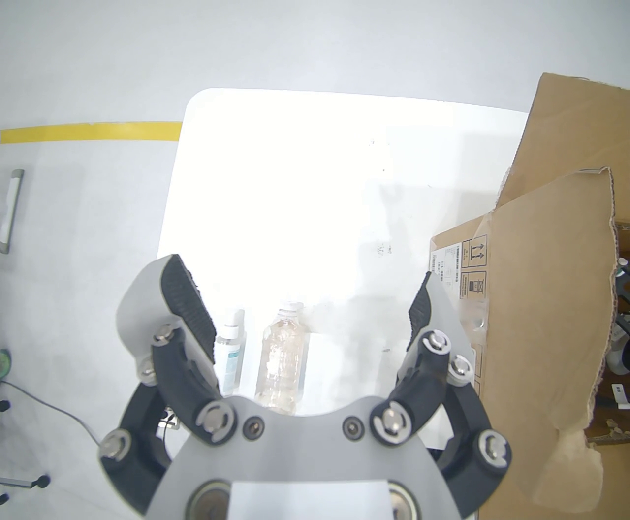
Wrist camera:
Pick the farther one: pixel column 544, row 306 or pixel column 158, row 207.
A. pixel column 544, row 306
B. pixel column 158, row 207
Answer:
B. pixel column 158, row 207
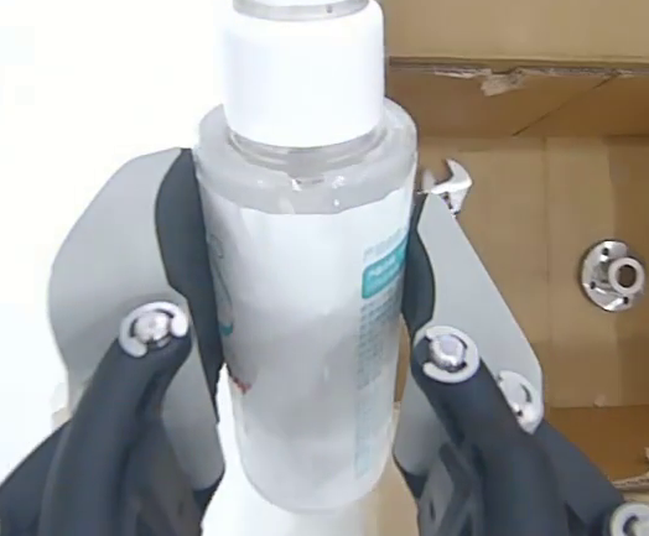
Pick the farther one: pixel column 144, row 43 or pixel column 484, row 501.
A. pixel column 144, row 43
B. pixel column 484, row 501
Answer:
A. pixel column 144, row 43
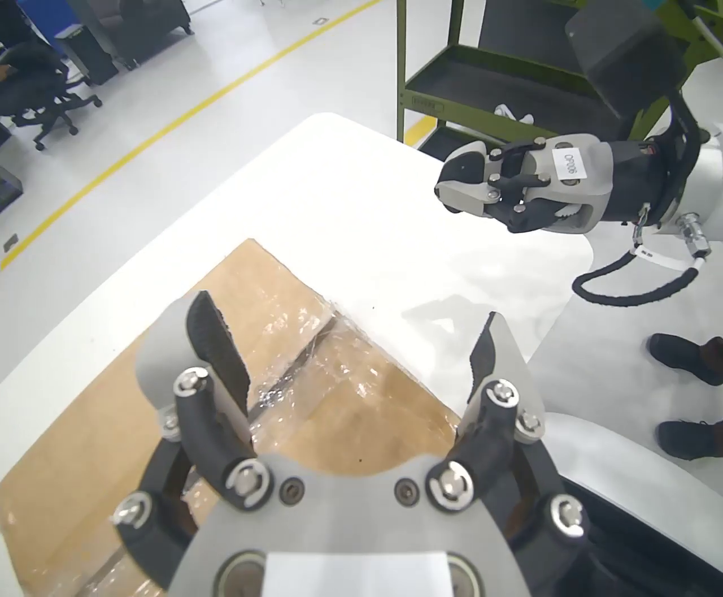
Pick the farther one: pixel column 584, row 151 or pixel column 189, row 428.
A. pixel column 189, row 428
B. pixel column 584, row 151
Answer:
B. pixel column 584, row 151
